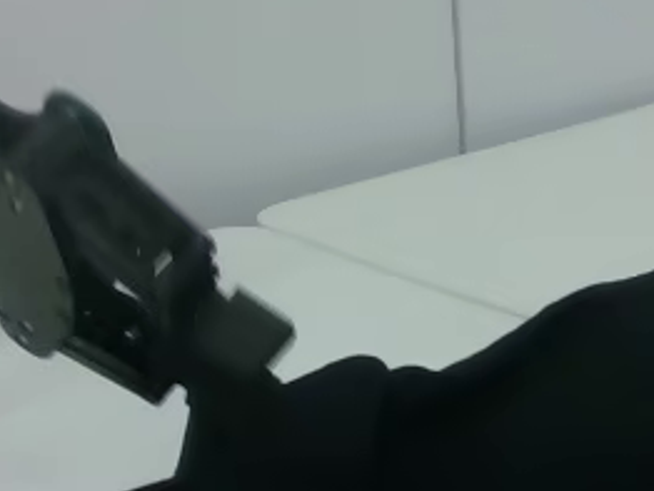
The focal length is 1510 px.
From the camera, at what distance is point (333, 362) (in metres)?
0.606

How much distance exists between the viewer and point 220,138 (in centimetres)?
92.3

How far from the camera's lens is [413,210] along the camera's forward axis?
2.869 feet

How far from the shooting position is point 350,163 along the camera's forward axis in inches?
38.39

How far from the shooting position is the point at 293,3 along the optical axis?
3.048 feet

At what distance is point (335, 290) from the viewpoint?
74.9 cm

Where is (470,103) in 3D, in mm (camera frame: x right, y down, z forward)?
(96, -95, 1012)

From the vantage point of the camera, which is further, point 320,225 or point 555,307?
point 320,225

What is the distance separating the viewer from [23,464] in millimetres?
577

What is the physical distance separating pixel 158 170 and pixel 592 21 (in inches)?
13.16

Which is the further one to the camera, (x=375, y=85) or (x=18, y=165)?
(x=375, y=85)

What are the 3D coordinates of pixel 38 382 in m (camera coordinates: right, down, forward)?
(-0.126, 0.060, 0.661)

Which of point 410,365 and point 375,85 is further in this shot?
point 375,85

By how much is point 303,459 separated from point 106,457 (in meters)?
0.102

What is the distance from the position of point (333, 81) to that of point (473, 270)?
0.241 m

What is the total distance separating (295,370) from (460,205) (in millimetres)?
257

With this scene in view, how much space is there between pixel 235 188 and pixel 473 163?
156 millimetres

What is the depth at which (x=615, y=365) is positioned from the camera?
603mm

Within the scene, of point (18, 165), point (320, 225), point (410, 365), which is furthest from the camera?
point (320, 225)

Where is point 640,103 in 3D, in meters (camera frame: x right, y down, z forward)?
(0.224, -0.101, 1.088)

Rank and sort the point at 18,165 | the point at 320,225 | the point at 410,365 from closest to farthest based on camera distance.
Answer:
the point at 18,165, the point at 410,365, the point at 320,225

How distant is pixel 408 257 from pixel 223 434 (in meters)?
0.314

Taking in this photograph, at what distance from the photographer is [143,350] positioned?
459 millimetres
